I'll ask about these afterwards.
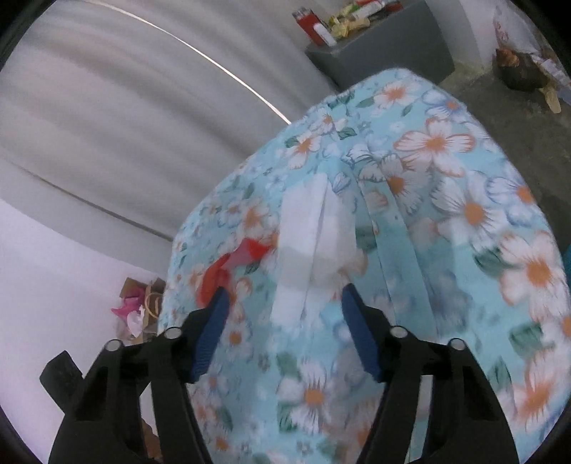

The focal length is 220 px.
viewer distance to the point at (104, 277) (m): 1.032
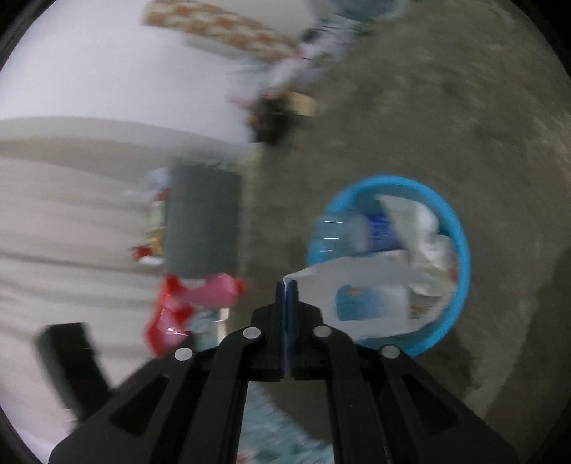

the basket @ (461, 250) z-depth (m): 0.175
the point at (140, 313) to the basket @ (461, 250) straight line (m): 1.373
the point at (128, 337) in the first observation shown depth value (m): 1.126
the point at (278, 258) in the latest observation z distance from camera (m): 0.831
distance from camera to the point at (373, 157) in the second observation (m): 0.521
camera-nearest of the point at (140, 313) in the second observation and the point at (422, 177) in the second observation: point at (422, 177) in the second observation
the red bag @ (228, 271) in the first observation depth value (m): 0.277
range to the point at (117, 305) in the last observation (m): 0.930
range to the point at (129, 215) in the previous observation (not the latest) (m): 1.117
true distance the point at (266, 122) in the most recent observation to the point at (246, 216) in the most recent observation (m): 0.470
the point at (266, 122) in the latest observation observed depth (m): 0.819
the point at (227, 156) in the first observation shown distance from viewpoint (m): 1.041
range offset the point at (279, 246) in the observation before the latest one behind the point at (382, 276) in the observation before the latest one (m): 0.087
